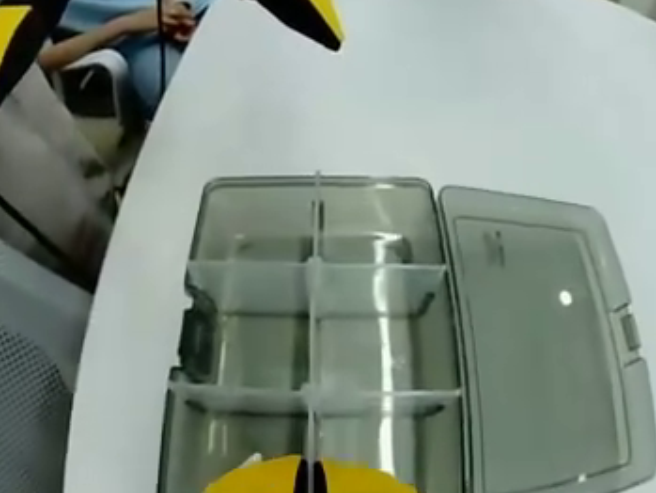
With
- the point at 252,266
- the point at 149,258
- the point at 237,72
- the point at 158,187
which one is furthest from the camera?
the point at 237,72

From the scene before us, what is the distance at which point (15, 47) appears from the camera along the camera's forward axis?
0.106 meters

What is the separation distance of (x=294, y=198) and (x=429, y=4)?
388 mm

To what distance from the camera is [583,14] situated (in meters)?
0.485

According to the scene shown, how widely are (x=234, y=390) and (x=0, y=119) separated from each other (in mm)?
227

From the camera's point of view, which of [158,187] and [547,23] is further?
[547,23]

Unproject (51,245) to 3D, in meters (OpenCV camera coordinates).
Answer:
(-0.170, -0.004, 0.204)

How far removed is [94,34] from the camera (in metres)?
0.712

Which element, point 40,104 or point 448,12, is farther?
point 448,12

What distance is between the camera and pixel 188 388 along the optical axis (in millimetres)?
139

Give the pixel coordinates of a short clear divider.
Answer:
(322, 428)

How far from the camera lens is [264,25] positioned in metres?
0.387

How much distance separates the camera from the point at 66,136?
11.28 inches

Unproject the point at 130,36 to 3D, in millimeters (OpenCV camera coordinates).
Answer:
(-454, -509, 765)

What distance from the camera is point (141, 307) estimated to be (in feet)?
0.690

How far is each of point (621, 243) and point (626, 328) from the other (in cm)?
9.4

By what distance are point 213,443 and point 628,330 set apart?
0.749 feet

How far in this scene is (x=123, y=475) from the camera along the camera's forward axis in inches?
6.24
